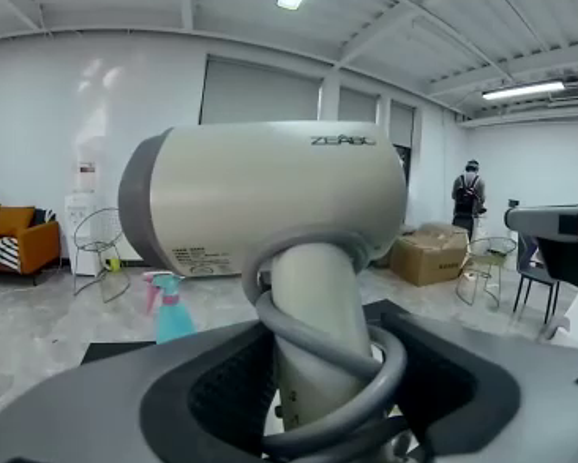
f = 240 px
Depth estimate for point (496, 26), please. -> 1.27 metres
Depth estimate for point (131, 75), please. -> 2.11 metres
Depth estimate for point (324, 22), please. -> 1.98 metres
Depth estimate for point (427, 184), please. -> 3.63 metres
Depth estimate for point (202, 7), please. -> 1.81 metres
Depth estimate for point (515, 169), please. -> 2.89 metres
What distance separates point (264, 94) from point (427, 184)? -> 3.02 metres
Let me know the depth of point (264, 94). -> 2.70 metres
